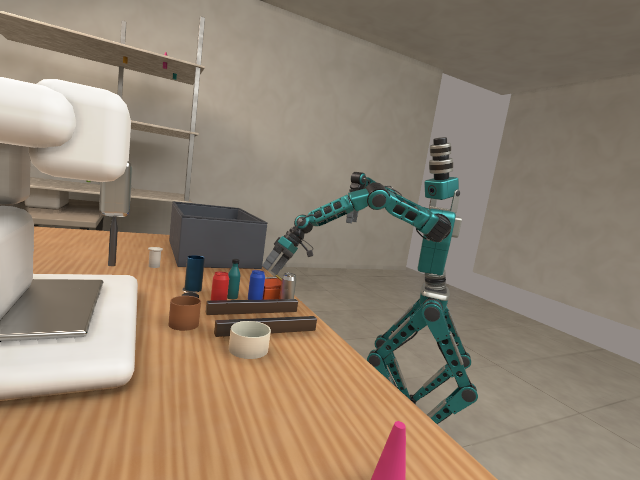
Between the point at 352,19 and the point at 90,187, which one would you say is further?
the point at 352,19

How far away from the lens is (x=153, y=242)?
1.93 metres

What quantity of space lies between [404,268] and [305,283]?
88.58 inches

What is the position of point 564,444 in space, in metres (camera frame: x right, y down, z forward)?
(1.327, 1.110, 1.932)

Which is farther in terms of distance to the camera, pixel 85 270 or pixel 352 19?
pixel 352 19

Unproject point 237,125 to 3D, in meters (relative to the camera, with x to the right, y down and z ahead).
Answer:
(-0.987, -1.370, 4.260)

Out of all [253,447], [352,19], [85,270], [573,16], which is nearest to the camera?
[253,447]

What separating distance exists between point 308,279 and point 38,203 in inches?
108.79

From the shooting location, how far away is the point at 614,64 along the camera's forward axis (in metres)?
4.38

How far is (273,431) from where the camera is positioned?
631 millimetres

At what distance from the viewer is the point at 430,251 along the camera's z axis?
1.56 m

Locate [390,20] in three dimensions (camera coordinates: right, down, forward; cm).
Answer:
(81.3, -253.2, 410.6)

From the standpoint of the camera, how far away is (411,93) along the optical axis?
5240 millimetres

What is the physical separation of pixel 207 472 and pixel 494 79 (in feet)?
20.91

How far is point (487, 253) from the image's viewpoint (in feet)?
20.86

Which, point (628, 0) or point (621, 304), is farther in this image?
point (621, 304)

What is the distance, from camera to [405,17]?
13.079 ft

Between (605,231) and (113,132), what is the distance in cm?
588.1

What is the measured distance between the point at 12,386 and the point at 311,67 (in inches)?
182.12

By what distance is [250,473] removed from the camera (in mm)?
535

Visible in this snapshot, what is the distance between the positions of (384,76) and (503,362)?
3947 millimetres

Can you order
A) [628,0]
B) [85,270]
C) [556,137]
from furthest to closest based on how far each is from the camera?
[556,137]
[628,0]
[85,270]

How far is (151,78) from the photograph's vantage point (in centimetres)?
378.0
